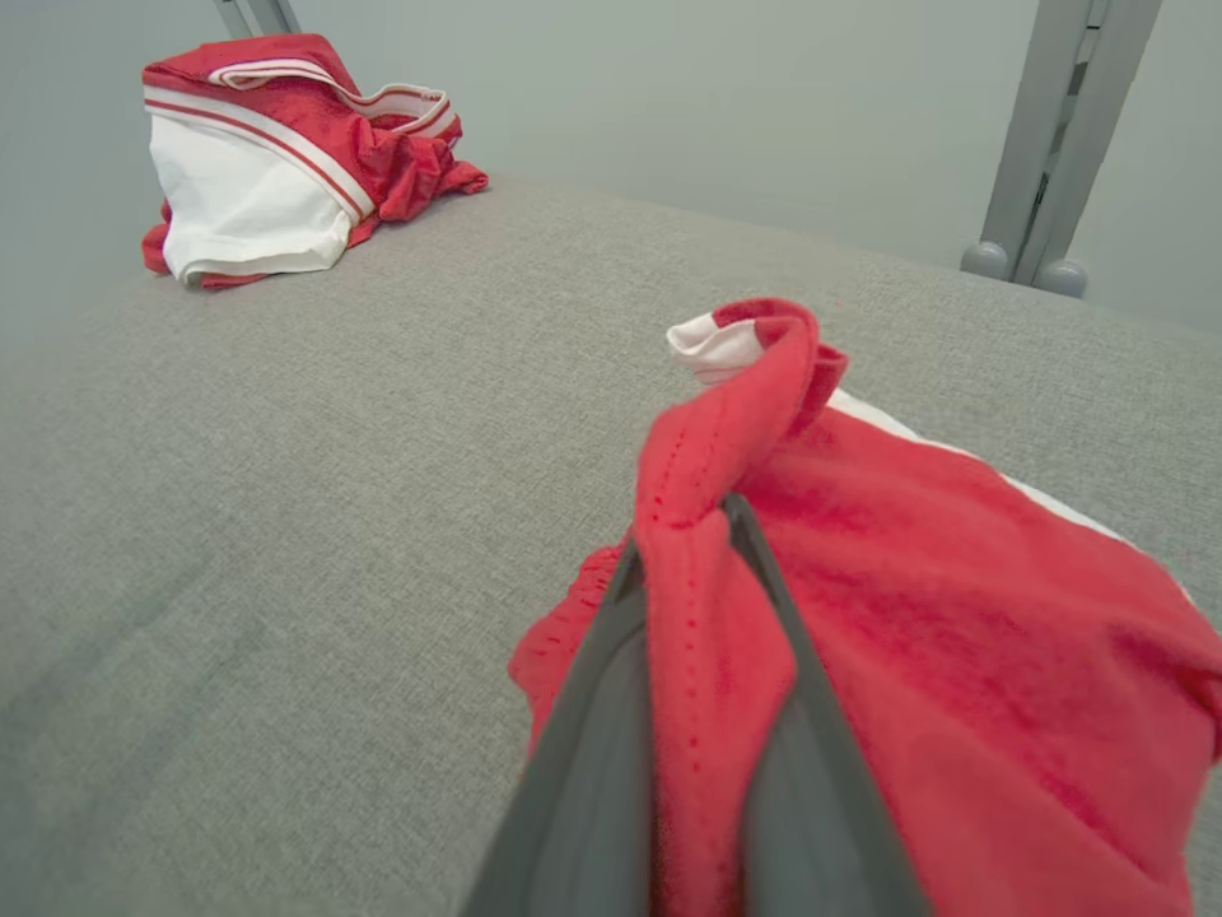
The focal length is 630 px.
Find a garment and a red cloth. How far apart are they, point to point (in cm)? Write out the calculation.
Garment: pixel (297, 161), depth: about 39.3 cm
Red cloth: pixel (387, 135), depth: about 39.9 cm
Gap in the image plane: about 5.9 cm
Depth gap = 39.9 - 39.3 = 0.6 cm
Total distance = sqrt(gap in the image plane^2 + depth gap^2) = sqrt(5.9^2 + 0.6^2) = 5.9 cm
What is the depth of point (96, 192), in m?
0.753
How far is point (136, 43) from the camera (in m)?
0.734
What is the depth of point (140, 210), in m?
0.799
